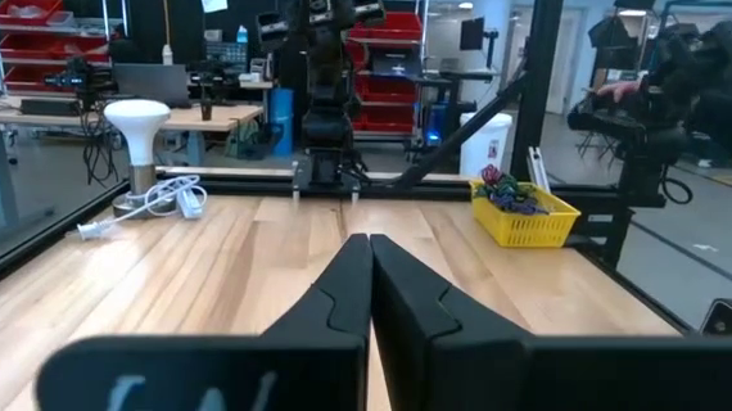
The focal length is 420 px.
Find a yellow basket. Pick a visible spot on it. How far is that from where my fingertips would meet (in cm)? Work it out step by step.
Where the fingertips would meet: at (372, 256), depth: about 11.0 cm
Yellow basket: at (519, 230), depth: about 57.5 cm
Forward = object depth - fingertip depth = 57.5 - 11.0 = 46.5 cm
Right of the fingertips: about 24.8 cm
Down from the fingertips: about 4.6 cm
Straight-line distance = sqrt(forward^2 + right^2 + down^2) = sqrt(46.5^2 + 24.8^2 + 4.6^2) = 52.9 cm
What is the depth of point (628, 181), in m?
0.785
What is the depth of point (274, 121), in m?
4.270
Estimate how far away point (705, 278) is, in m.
2.181
